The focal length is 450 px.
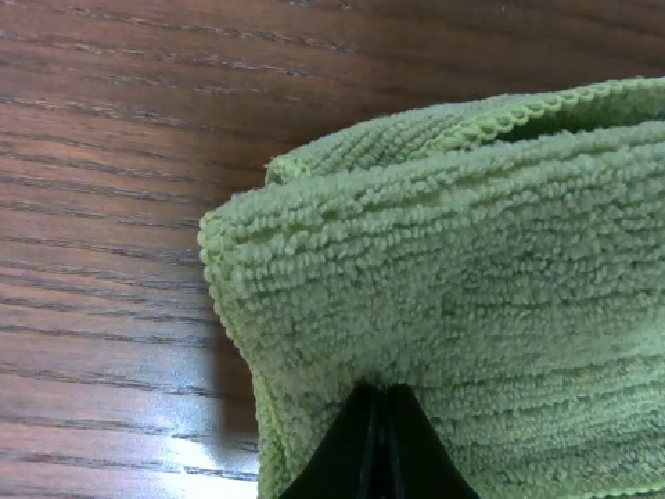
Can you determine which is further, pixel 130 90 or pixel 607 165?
pixel 130 90

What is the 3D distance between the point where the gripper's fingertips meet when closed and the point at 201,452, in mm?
39

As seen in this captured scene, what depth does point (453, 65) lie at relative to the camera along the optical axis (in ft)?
0.287

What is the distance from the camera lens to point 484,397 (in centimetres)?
8.6

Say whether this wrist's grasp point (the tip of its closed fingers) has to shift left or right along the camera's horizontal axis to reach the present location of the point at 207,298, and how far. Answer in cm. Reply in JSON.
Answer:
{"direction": "left", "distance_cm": 3.4}

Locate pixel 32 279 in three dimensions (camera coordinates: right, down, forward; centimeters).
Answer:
(-5.9, 0.6, 9.5)

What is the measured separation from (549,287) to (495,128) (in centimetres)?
2.9

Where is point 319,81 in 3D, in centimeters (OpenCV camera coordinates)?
(-0.2, -3.3, 8.8)

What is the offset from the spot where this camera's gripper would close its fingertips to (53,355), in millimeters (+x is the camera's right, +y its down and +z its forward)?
(-65, -12, 2)

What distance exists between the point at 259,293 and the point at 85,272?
4.5 cm

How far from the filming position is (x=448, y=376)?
0.084 m

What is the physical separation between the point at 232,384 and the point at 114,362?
2.4 centimetres

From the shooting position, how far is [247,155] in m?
0.091

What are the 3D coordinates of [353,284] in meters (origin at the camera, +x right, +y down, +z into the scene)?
(0.004, 0.006, 0.072)

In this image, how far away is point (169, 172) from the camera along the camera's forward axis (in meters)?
0.091

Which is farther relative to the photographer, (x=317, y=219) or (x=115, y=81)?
(x=115, y=81)

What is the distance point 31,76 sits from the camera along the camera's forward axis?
8.9 cm

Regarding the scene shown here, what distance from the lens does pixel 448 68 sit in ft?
0.288

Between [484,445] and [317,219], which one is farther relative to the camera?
[484,445]

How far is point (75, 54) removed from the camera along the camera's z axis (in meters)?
0.088

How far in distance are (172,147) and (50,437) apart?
66 mm

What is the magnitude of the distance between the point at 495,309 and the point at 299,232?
0.124 feet

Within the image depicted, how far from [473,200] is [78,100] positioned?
7.5 centimetres

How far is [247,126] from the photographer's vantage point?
0.295 ft
